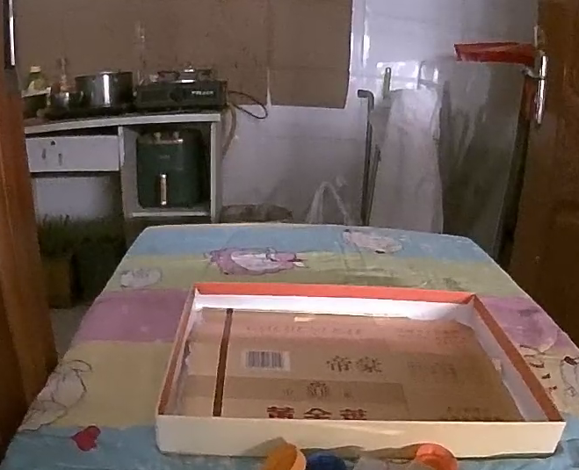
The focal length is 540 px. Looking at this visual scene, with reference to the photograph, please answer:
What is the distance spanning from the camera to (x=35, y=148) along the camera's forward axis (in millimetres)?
1770

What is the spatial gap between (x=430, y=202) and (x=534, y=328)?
3.747 ft

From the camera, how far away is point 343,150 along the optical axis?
2.349 meters

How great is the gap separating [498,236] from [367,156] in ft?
3.119

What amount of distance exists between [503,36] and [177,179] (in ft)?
5.256

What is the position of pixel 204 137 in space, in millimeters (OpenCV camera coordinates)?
(-301, -366, 1951)

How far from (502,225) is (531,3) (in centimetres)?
144.0

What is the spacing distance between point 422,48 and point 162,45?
1098mm

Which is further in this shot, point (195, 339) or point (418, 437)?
point (195, 339)

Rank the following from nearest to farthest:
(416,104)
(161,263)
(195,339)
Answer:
(195,339), (161,263), (416,104)

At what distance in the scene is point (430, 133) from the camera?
1.635 metres

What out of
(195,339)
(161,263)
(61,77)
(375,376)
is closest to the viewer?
(375,376)

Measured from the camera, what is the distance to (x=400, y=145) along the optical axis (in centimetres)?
166.0

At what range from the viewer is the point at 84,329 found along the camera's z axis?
0.502m

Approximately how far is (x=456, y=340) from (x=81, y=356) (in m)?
0.358

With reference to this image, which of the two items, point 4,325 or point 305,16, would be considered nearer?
point 4,325

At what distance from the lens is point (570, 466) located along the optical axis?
0.340m

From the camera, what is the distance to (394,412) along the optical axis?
39.5cm

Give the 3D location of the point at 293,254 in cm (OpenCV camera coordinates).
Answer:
(0.6, 2.6, 73.5)

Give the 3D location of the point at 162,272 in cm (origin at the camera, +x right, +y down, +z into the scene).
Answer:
(-15.7, 4.4, 65.5)

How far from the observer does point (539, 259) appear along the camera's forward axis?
3.917 ft

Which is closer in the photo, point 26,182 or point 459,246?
point 26,182

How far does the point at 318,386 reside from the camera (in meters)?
0.420
